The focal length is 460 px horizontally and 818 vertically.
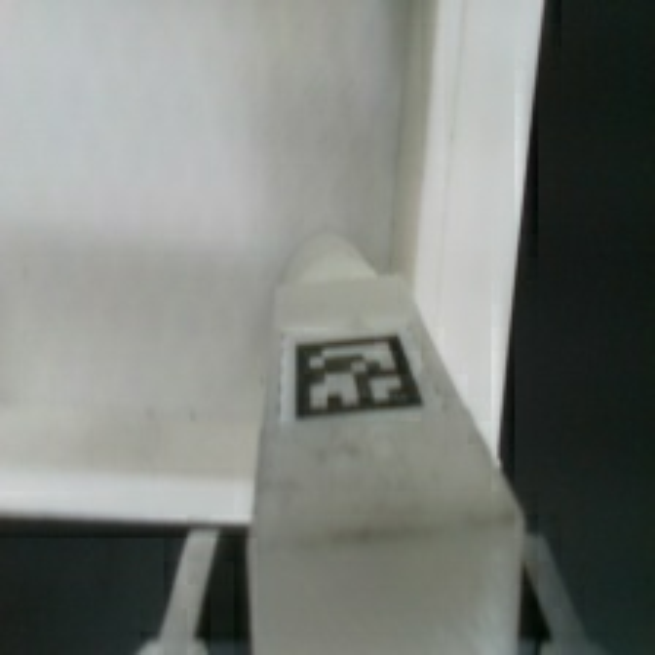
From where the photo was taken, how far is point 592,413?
0.17 metres

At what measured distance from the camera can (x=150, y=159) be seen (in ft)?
0.43

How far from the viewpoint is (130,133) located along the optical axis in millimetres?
130

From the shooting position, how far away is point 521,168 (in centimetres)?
11.9

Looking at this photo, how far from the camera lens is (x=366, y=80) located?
137mm

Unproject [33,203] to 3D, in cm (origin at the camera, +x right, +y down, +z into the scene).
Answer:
(-8.3, -1.9, 12.9)

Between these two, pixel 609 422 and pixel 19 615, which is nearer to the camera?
pixel 19 615

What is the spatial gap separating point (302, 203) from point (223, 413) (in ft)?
0.14

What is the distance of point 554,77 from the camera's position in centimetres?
14.7

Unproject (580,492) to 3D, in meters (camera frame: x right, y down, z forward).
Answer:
(0.090, 0.035, 0.169)

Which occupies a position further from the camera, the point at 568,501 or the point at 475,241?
the point at 568,501

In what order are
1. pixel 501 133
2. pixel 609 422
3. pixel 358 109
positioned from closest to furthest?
pixel 501 133, pixel 358 109, pixel 609 422

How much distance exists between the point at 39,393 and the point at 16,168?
3.7 centimetres

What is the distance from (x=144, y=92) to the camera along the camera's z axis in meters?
0.13

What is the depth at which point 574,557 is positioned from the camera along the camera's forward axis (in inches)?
6.77

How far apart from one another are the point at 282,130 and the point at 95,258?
0.06 m

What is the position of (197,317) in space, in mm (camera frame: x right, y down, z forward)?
(-41, -1, 139)

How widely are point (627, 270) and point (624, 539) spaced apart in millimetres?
59

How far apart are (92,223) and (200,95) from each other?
3.7 centimetres

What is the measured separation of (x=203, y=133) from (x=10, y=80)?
0.166ft

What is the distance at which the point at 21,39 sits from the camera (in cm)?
12.3

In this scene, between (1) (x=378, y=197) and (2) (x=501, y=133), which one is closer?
(2) (x=501, y=133)

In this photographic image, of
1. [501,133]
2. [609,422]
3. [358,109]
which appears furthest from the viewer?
[609,422]
